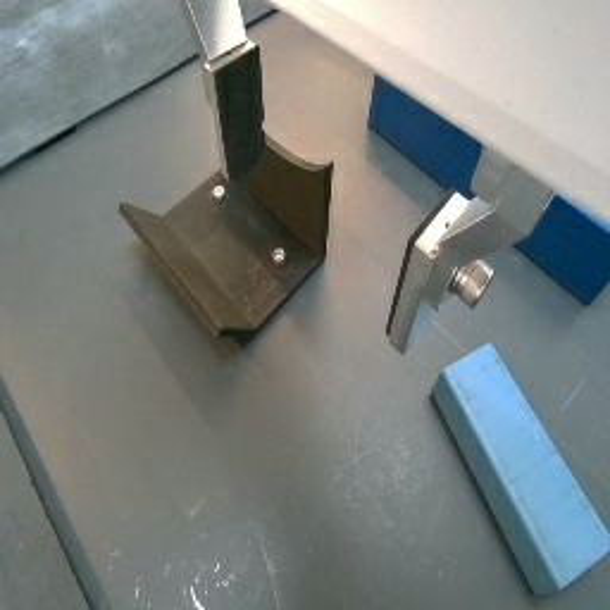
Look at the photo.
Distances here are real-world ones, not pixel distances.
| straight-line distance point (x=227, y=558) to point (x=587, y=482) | 8.8 in |
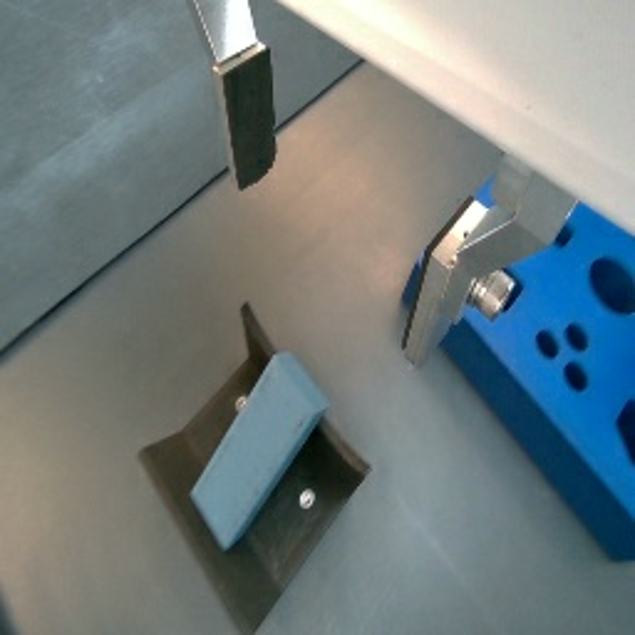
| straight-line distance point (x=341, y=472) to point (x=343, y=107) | 12.6 in |
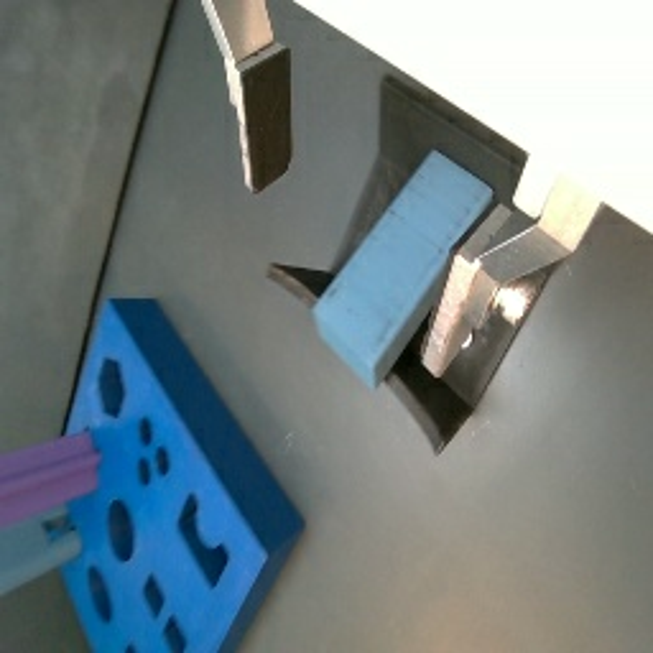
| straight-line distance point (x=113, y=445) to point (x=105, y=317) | 3.4 in |
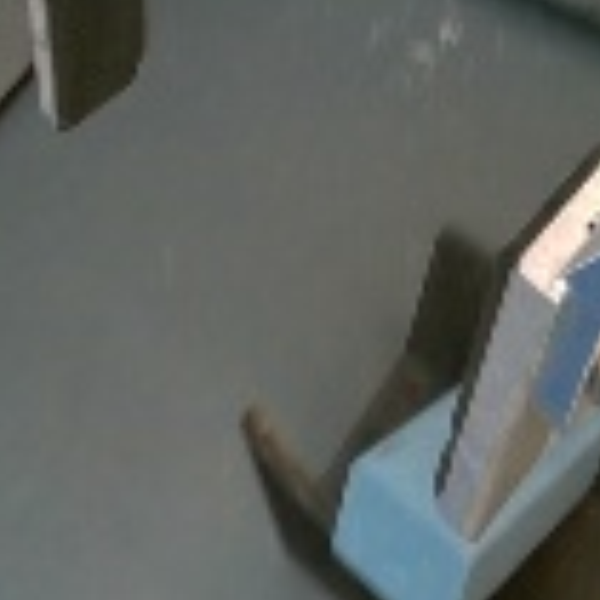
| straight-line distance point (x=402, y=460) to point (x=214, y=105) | 9.1 in |
